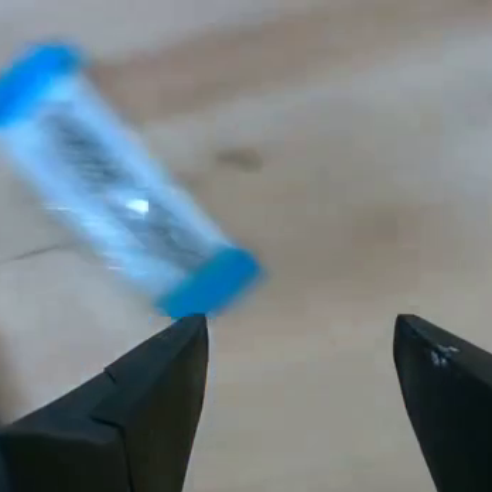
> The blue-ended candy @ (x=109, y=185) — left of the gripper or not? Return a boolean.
true
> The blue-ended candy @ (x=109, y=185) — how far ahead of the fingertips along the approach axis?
Still 48 millimetres.
